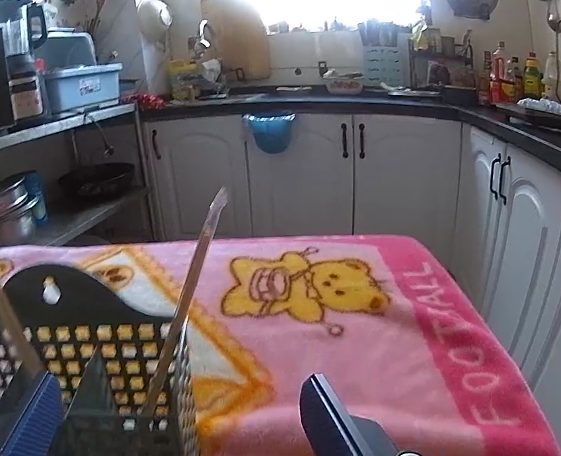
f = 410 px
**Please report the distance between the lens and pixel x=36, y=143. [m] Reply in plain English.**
Pixel x=36, y=143 has a depth from the camera of 1.432 metres.

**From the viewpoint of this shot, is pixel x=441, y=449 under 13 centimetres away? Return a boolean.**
False

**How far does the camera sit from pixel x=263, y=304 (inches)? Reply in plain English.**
The depth of pixel x=263, y=304 is 18.9 inches.

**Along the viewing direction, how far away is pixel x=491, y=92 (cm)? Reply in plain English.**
The estimated depth of pixel x=491, y=92 from the camera is 148.4 centimetres.

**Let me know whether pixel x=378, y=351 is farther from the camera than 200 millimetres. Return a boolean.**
True

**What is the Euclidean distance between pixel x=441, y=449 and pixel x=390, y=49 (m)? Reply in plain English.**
A straight line from pixel x=441, y=449 to pixel x=390, y=49 would be 1.886 metres long.

